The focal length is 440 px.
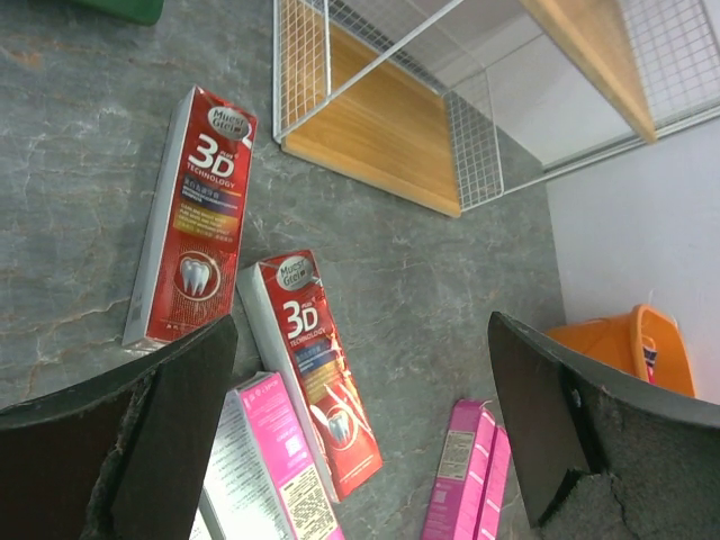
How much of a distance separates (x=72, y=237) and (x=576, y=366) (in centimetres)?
30.6

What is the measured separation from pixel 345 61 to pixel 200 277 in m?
0.337

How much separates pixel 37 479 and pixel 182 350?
50 millimetres

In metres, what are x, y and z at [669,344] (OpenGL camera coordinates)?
(0.506, -0.122, -0.727)

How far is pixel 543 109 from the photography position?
76.7 centimetres

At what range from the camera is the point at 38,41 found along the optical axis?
0.974ft

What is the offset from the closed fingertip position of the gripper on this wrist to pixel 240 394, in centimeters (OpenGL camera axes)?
(-8.7, -6.8, -16.0)

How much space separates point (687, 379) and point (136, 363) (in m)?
0.854

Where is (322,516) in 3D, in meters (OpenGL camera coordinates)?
(-0.033, -0.185, -0.330)

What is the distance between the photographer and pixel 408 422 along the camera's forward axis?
1.533 ft

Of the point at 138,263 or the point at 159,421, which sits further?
the point at 138,263

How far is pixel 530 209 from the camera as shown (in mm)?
826

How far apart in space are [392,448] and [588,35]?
40.7 cm

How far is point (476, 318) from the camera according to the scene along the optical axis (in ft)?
1.993

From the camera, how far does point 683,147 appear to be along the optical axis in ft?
2.564

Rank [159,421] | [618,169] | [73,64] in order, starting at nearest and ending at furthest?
[159,421], [73,64], [618,169]

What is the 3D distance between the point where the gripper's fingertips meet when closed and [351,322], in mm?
294

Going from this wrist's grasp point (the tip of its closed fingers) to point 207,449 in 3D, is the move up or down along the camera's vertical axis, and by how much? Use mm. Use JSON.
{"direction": "down", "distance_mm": 31}

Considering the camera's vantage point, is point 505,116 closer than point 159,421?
No

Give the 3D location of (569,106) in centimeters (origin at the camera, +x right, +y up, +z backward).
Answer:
(35.2, 28.6, -75.7)

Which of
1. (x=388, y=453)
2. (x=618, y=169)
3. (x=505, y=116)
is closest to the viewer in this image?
(x=388, y=453)

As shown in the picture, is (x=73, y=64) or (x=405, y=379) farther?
(x=405, y=379)

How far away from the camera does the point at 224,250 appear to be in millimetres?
318

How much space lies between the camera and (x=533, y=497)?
11.1 cm

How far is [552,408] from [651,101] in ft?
2.783

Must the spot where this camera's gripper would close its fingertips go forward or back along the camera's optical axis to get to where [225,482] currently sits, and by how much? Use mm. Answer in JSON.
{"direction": "forward", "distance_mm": 132}

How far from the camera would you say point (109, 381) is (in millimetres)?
90
